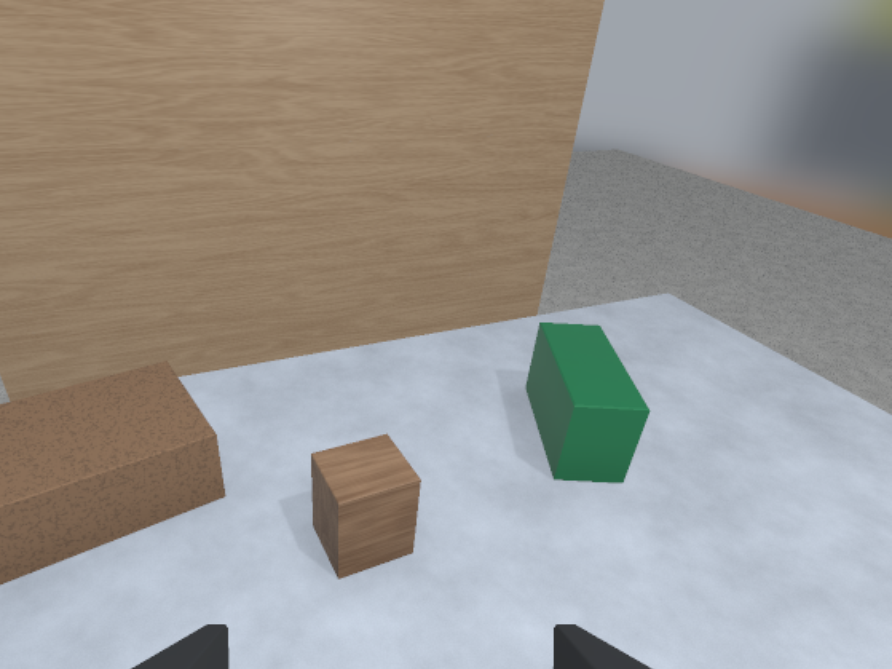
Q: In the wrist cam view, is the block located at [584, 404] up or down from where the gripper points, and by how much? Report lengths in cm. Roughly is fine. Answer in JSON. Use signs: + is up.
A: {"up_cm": 2}
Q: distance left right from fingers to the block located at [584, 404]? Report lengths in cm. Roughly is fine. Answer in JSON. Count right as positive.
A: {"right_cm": 14}
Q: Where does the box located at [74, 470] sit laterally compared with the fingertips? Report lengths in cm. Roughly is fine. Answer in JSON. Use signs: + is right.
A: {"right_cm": -20}
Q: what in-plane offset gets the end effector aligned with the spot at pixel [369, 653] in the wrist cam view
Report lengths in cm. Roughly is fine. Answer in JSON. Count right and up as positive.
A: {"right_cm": -1, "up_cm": -11}
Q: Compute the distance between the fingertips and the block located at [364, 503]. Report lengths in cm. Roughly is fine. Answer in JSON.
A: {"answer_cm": 22}
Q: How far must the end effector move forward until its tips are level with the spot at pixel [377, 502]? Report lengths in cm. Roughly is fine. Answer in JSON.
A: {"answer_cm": 22}
